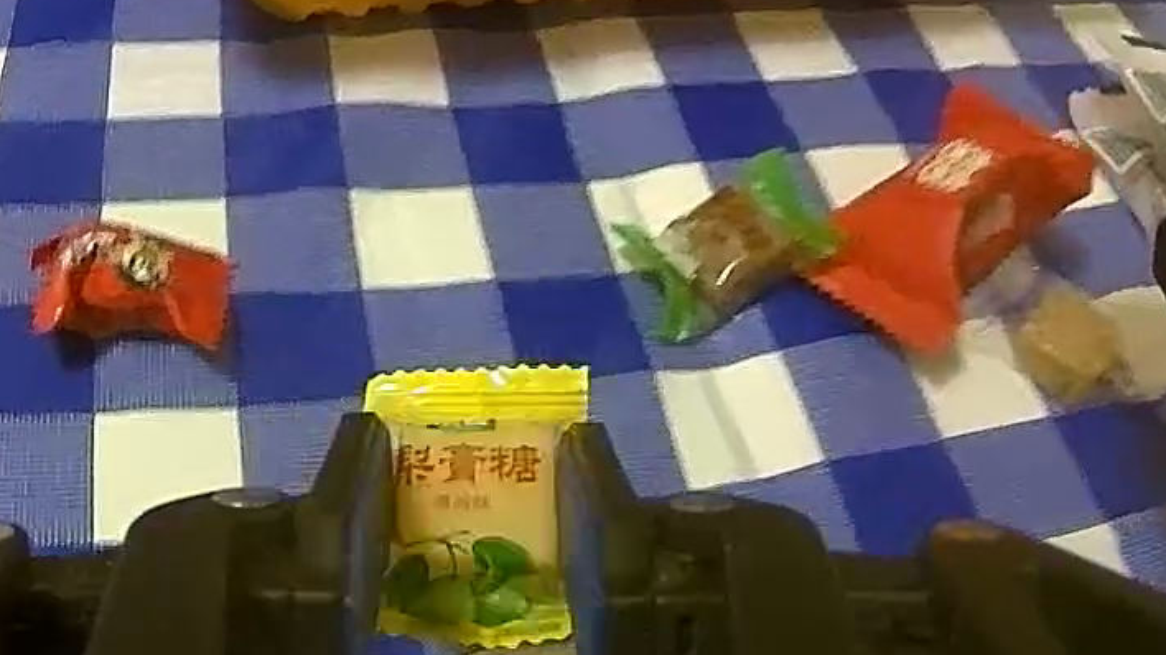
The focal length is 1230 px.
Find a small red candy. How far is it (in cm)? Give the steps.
Position in the image: (130, 280)
Edges: (124, 338), (136, 227)
Size in pixels = sqrt((136 - 124)**2 + (338 - 227)**2) = 112 px
Actual size ~ 2.2 cm
Depth = focal length * actual size / size in pixels = 1230 * 2.2 / 112 = 24.2 cm
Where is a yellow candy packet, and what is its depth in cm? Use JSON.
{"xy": [473, 507], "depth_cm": 13.7}
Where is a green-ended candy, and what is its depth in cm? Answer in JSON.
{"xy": [728, 247], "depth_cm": 25.5}
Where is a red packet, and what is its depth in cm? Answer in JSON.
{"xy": [951, 227], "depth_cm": 24.2}
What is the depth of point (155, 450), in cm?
22.0
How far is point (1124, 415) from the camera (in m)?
0.241
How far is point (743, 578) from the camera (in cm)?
8.7
